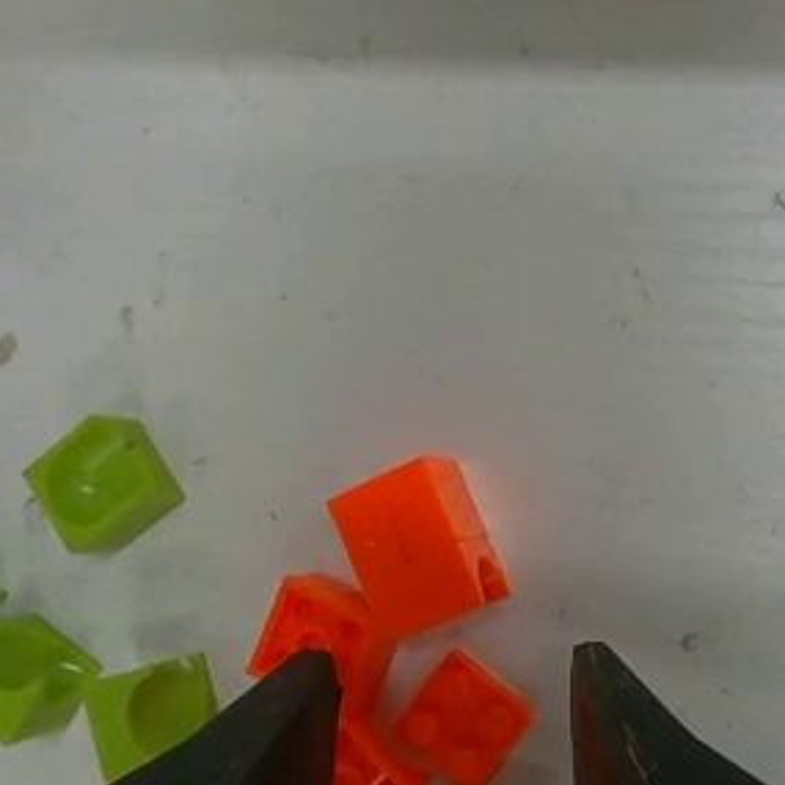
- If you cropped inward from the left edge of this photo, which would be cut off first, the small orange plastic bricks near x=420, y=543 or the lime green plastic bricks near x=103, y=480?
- the lime green plastic bricks
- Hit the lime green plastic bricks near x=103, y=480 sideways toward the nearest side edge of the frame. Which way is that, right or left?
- left
